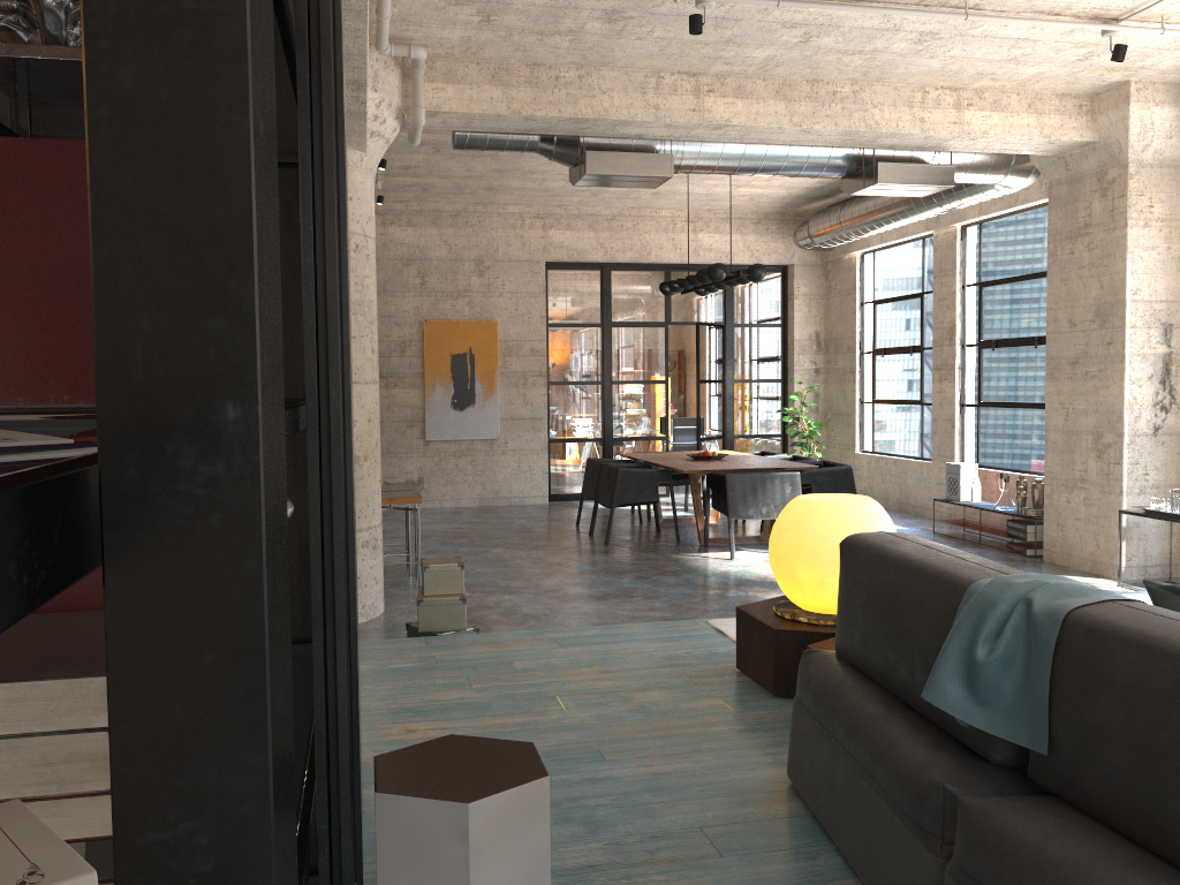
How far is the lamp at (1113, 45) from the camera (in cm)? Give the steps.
Edge pixels: (1109, 26), (1122, 62)
Physical size: about 22.9 cm
Size in pixels = sqrt((1122 - 1109)^2 + (62 - 26)^2) = 38 px
Focal length: about 1020 px
Depth = focal length * physical size / size in pixels = 1020 * 22.9 / 38 = 614.7 cm
